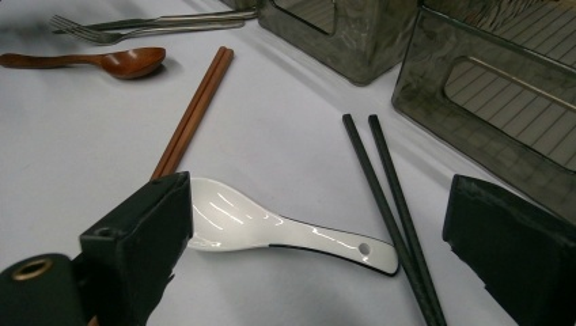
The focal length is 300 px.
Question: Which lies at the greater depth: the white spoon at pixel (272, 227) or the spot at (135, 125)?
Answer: spot at (135, 125)

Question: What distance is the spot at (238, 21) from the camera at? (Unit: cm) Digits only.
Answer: 31.1

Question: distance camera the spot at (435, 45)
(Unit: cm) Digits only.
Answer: 16.8

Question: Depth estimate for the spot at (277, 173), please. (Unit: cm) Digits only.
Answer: 19.9

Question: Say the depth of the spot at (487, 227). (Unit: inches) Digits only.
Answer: 3.0

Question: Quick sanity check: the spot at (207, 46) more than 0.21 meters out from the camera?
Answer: yes

